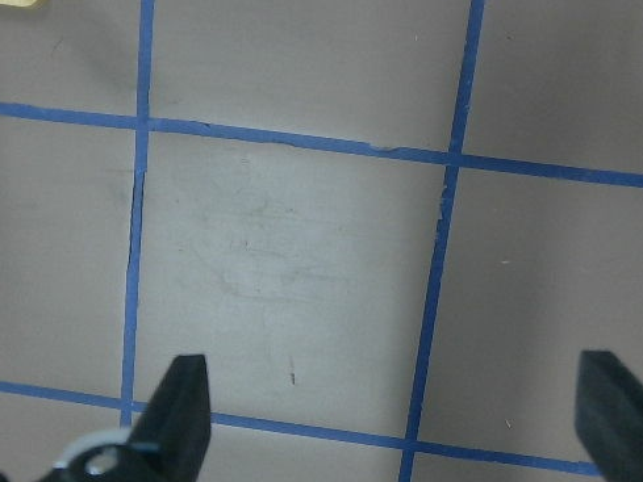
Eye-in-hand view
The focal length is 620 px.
[request] depth from camera for the spot at (113,372)
[reply] 52.3 centimeters.
[request] Camera distance of the spot at (408,259)?
[reply] 47.5 centimeters.
[request] distance camera the spot at (121,284)
[reply] 50.4 centimeters.
